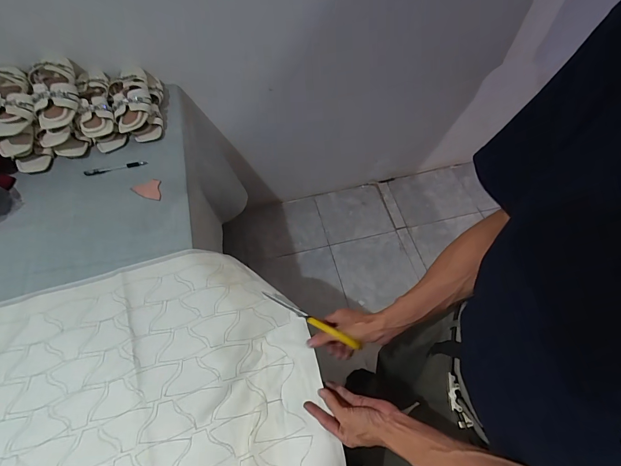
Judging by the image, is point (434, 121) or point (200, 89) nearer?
point (200, 89)

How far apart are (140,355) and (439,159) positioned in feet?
5.691

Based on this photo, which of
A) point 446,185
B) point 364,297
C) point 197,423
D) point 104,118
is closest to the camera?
point 197,423

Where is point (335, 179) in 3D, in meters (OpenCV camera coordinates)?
(0.133, -0.281, 1.717)

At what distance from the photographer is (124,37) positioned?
84.9 cm

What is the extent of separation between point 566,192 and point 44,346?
89.0 centimetres

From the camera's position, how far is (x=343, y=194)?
178.8 centimetres

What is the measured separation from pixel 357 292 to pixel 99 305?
1052mm

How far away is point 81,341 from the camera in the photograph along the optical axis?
64.6 cm

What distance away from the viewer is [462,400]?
47.3 centimetres

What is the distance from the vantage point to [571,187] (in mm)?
341

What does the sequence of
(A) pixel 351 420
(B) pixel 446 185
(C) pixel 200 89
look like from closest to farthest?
1. (A) pixel 351 420
2. (C) pixel 200 89
3. (B) pixel 446 185

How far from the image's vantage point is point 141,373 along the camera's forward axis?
60.9 cm

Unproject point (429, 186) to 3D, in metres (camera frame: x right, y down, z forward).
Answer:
(0.663, -0.256, 1.818)

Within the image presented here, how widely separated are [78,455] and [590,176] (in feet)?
2.729

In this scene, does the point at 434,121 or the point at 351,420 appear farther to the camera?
the point at 434,121

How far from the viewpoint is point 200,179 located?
43.25 inches

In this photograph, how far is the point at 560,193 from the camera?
13.63 inches

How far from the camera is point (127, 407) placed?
58.3 cm

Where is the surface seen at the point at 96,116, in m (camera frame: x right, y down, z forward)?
(-0.564, -0.308, 0.861)

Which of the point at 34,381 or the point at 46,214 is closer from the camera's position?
the point at 34,381

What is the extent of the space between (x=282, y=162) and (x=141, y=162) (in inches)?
27.62

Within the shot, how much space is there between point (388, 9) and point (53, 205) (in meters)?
0.879
